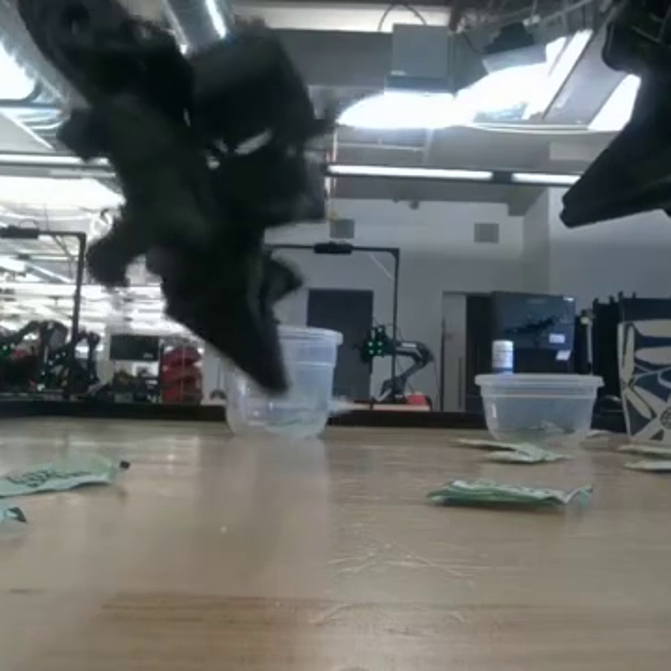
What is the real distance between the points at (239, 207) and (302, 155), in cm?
4.8
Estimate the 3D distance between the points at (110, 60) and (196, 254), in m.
0.138
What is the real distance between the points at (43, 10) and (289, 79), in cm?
15.2
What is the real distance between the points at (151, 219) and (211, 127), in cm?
13.0
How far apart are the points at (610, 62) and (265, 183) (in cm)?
23.3
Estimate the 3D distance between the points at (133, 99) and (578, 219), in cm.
28.2
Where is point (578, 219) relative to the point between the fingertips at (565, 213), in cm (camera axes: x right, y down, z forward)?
1.1, 0.2, 0.9
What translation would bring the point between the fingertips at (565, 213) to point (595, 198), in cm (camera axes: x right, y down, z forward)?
1.0, -0.4, -2.2
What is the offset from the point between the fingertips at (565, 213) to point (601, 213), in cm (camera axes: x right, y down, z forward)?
2.4, -0.1, 0.7
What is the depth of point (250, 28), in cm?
39.6
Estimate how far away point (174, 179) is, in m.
0.359
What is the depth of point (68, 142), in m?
0.383
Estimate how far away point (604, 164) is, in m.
0.339
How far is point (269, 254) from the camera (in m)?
0.430
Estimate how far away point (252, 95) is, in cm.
37.6
